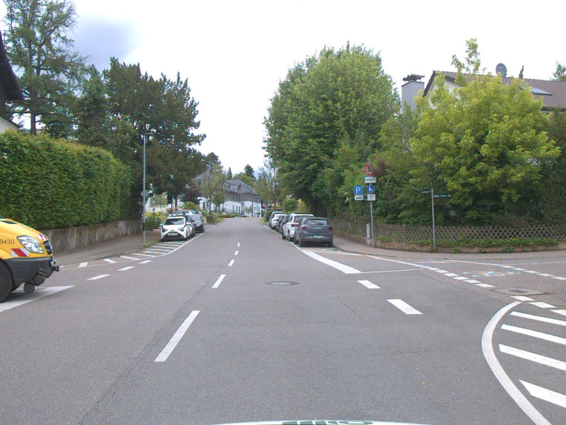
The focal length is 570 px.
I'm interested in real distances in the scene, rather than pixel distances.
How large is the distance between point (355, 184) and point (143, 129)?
701 inches

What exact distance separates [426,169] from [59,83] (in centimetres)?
3136

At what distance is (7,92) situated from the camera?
32999mm

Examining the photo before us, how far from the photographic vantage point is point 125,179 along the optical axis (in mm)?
35776

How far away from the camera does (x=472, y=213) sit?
24.6m

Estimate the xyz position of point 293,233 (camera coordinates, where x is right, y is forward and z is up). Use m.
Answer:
(0.63, 34.33, -1.21)

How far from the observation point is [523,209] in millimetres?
23961

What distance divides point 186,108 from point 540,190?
3019 centimetres

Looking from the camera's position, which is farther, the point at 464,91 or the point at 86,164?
the point at 86,164

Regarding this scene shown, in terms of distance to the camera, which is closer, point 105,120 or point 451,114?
point 451,114

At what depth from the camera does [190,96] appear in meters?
45.4

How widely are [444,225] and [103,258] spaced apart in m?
15.6

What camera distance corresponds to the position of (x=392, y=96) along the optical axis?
1747 inches

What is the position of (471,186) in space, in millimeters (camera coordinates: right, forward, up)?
(7897, 23773, 1031)

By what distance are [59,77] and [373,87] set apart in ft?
88.4

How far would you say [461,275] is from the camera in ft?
44.0

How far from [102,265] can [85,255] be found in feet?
16.4

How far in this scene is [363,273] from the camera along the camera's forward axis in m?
14.4

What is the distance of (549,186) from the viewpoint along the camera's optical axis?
23.3 meters

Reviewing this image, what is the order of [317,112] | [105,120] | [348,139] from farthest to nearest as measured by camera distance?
1. [317,112]
2. [348,139]
3. [105,120]

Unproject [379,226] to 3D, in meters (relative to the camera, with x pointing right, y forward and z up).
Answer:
(4.88, 28.84, -0.69)

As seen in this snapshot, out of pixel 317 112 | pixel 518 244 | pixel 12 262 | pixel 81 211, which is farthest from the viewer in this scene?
pixel 317 112

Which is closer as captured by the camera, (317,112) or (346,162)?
(346,162)
